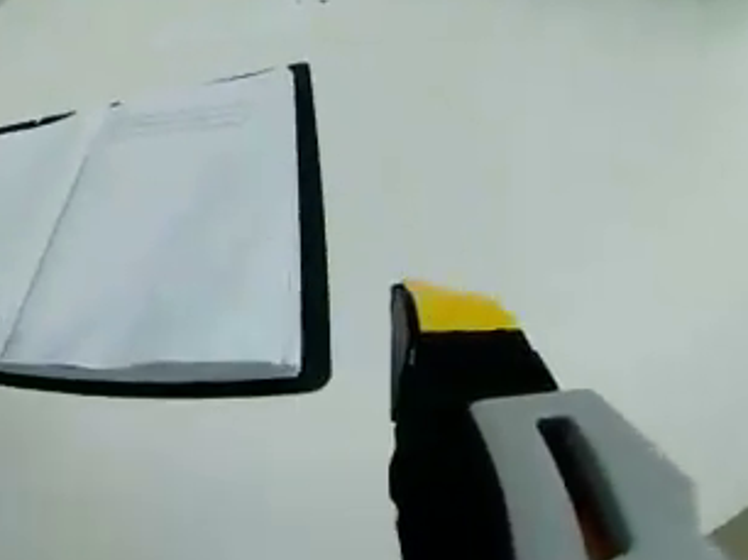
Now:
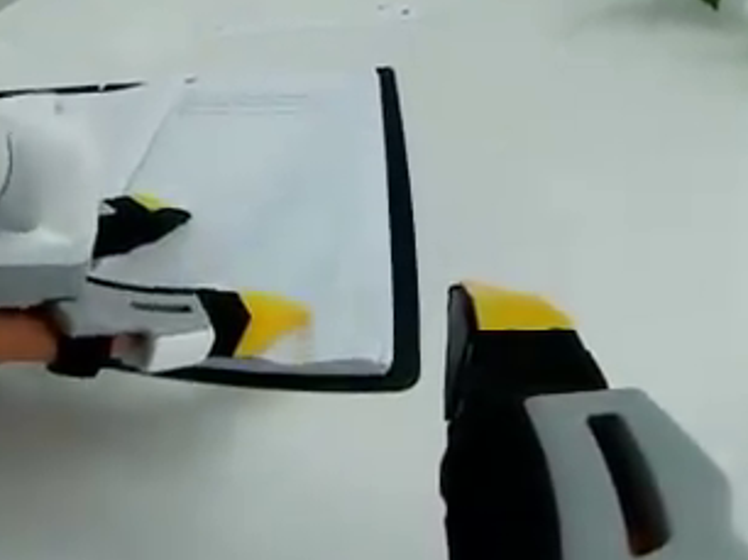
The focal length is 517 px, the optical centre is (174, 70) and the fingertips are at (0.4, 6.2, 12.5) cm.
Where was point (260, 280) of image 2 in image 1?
[184, 291]
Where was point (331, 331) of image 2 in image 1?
[243, 335]
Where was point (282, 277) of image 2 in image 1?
[204, 287]
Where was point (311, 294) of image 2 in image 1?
[231, 300]
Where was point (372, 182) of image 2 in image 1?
[284, 179]
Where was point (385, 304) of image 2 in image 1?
[295, 301]
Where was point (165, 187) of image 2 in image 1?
[96, 213]
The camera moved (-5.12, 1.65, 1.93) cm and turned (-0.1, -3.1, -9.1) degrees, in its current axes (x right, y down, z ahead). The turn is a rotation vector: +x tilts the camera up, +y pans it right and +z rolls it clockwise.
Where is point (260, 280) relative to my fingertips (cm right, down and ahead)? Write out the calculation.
In image 1: (184, 291)
Lens distortion: too large to triangulate
Depth ≈ 26.6 cm
Right of the camera ≈ 4.7 cm
Down from the camera ≈ 11.6 cm
From the fingertips = (right, down, depth) - fingertips = (4.7, 11.6, 26.6) - (0.4, 6.2, 12.5) = (4.3, 5.4, 14.1) cm
Between the fingers? no
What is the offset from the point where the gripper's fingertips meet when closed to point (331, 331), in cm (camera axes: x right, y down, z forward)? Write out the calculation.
In image 1: (243, 335)
Lens distortion: too large to triangulate
Depth ≈ 22.3 cm
Right of the camera ≈ 7.7 cm
Down from the camera ≈ 12.8 cm
From the fingertips = (right, down, depth) - fingertips = (7.7, 12.8, 22.3) - (0.4, 6.2, 12.5) = (7.3, 6.6, 9.8) cm
Between the fingers? no
